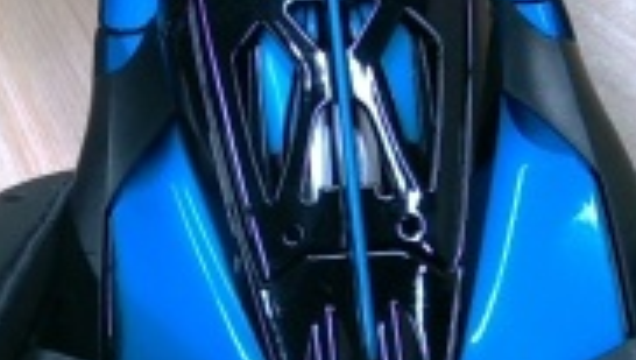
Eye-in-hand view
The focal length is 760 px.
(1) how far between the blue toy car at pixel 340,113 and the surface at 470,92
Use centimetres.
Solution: 1.4cm
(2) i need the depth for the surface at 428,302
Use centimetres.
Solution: 7.7cm
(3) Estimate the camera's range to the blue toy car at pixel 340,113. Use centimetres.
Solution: 8.2cm
